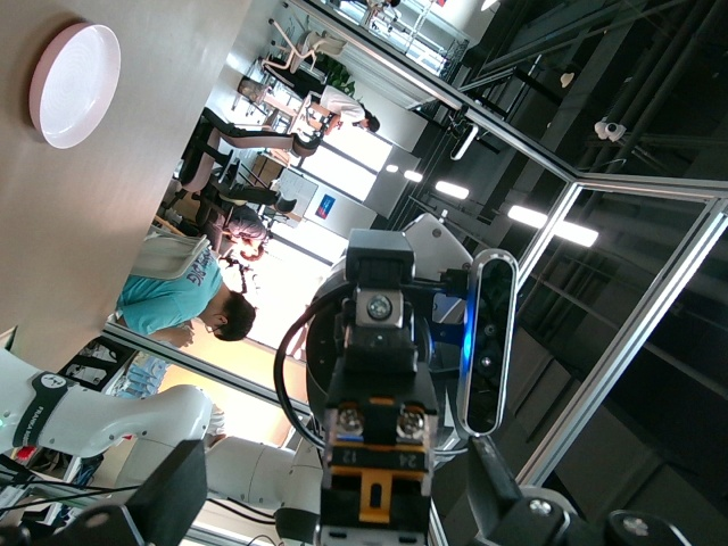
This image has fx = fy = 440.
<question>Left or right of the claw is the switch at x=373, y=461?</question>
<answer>Right!</answer>
